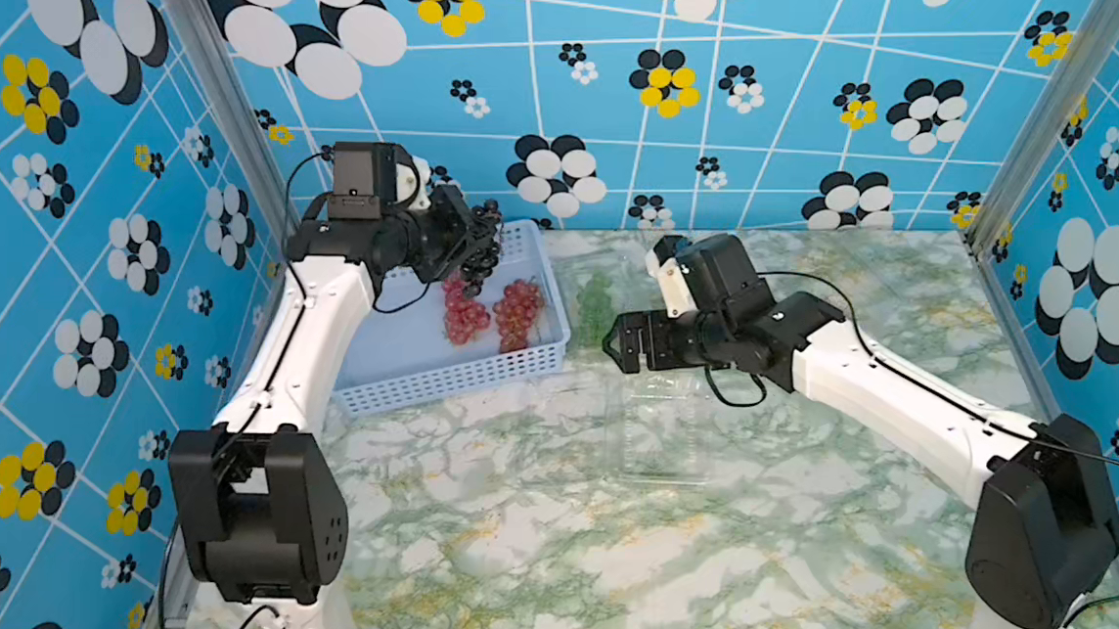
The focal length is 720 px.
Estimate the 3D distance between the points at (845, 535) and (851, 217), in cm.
57.5
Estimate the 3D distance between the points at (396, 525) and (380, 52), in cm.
64.4
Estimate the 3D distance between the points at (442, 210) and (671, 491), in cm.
46.7
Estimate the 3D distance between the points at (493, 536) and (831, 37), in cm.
80.5
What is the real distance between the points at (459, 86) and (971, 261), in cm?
87.4
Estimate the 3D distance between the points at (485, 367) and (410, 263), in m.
0.28
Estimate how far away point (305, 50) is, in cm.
100.3
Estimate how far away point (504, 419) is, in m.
1.01
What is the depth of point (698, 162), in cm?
116.7
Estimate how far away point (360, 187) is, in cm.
67.0
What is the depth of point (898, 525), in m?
0.91
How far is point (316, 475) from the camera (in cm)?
48.9
